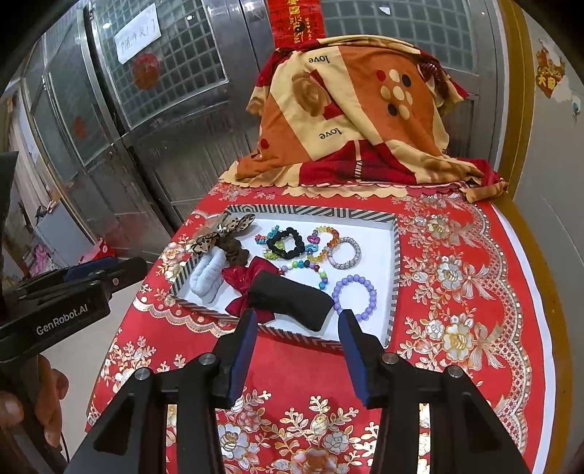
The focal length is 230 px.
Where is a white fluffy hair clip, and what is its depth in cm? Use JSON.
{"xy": [205, 280], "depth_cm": 31.9}
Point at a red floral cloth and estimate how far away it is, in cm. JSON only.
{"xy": [465, 308], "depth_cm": 24.6}
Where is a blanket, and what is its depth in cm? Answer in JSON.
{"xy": [351, 111], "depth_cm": 45.9}
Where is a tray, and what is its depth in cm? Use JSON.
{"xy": [374, 229], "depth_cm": 37.6}
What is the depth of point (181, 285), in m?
0.350
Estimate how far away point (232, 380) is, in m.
0.071
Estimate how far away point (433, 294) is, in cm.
27.5
